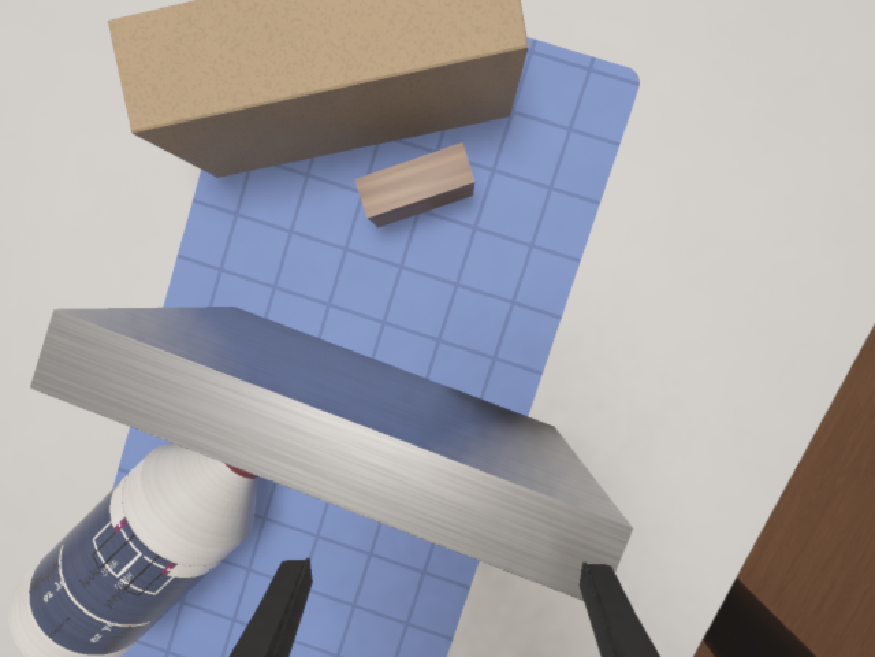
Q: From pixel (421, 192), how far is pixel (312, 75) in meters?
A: about 0.07 metres
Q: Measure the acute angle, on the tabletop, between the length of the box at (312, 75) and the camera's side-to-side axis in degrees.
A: about 11 degrees
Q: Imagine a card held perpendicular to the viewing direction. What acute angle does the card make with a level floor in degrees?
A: about 4 degrees
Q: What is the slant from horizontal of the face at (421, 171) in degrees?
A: about 0 degrees
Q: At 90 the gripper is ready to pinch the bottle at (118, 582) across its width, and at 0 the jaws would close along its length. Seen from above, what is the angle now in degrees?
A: about 44 degrees
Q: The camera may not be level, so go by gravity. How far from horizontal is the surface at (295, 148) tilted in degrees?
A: about 90 degrees
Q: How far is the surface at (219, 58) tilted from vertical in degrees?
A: about 90 degrees
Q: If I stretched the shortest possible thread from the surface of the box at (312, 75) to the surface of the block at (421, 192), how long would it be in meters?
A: about 0.02 metres
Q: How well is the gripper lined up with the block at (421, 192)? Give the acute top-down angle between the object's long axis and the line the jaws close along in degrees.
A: about 18 degrees
